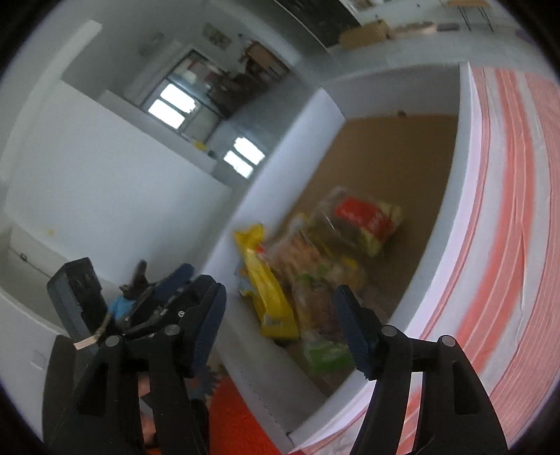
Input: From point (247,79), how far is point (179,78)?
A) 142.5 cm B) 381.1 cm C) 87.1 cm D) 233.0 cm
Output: A) 142.5 cm
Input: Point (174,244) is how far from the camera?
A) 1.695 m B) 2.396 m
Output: B) 2.396 m
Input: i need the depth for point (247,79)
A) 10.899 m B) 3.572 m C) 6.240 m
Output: B) 3.572 m
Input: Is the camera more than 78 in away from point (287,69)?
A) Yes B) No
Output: A) Yes
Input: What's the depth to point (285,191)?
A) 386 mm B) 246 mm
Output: A) 386 mm
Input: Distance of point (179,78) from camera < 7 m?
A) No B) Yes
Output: B) Yes
